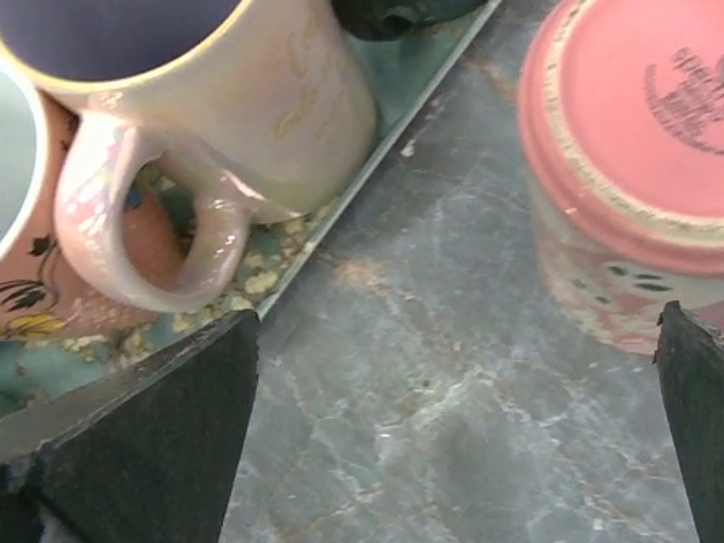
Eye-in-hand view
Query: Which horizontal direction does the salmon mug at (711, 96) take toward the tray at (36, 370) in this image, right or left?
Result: left
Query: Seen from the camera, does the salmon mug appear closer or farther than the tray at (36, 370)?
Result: closer
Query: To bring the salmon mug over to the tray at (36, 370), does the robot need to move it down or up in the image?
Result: down
